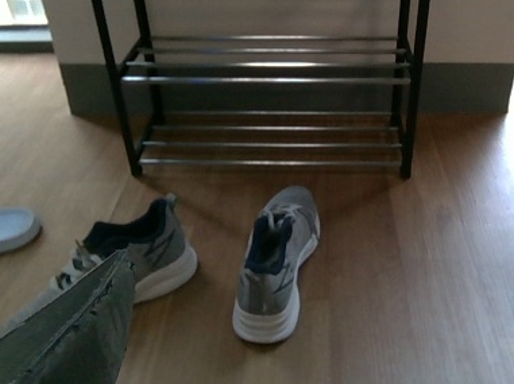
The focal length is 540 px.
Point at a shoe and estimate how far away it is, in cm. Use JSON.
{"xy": [285, 235], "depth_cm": 67.1}
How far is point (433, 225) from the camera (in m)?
0.88
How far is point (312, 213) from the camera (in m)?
0.79
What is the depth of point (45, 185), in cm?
96.2
